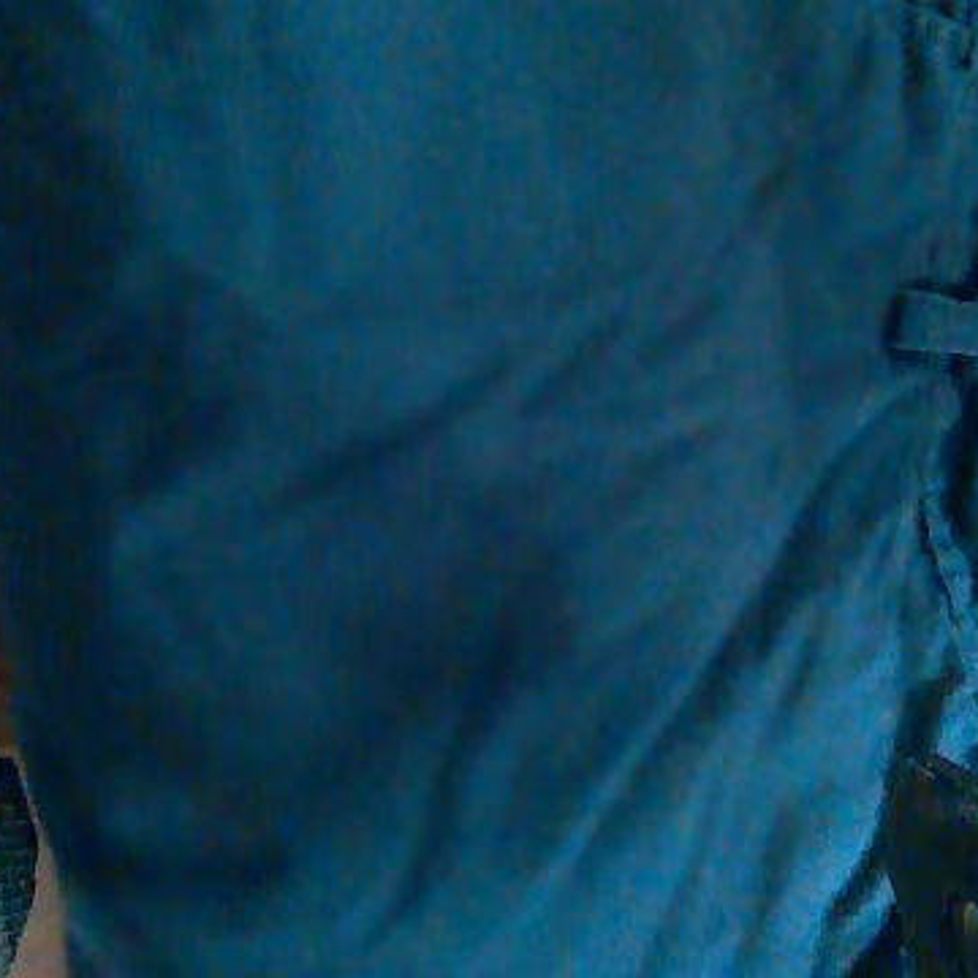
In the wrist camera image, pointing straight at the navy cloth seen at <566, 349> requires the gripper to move up.
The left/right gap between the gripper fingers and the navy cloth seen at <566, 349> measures 1.8 cm to the right.
